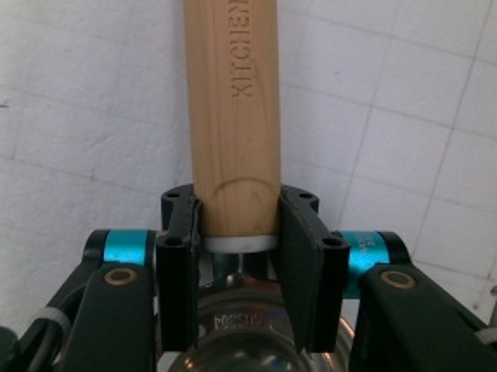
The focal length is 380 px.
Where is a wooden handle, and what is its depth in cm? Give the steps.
Position in the image: (231, 28)
Endpoints: (192, 115), (278, 111)
Size in the image = sqrt((278 - 192)^2 + (115 - 111)^2) = 86 px
True size: about 1.9 cm
Distance = focal length * true size / size in the image = 380 * 1.9 / 86 = 8.4 cm
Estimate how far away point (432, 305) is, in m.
0.06
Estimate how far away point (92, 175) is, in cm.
10.9
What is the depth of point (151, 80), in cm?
10.6
